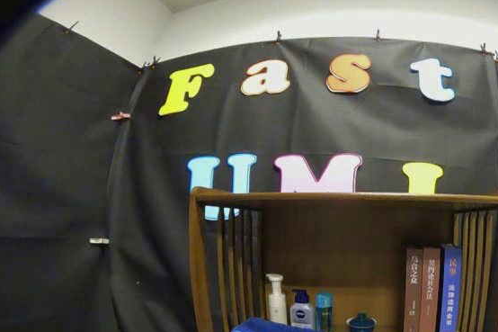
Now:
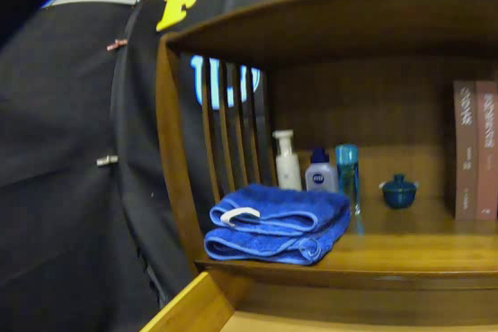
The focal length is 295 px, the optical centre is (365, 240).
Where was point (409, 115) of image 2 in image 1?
[372, 261]
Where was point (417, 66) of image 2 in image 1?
[382, 219]
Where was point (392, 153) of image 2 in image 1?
[357, 293]
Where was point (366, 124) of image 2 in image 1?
[338, 266]
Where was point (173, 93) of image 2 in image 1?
[200, 244]
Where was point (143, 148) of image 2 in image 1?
[134, 238]
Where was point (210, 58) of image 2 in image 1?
[224, 207]
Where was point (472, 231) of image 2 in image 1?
out of view
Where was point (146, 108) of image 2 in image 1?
[142, 200]
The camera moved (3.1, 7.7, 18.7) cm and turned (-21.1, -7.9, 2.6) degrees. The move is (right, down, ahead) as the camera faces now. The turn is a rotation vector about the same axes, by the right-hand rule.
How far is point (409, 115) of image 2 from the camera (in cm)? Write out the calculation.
In image 1: (372, 261)
Lens distortion: too large to triangulate
Depth ≈ 57.9 cm
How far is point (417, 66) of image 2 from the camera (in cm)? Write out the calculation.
In image 1: (382, 219)
Lens distortion: too large to triangulate
Depth ≈ 52.2 cm
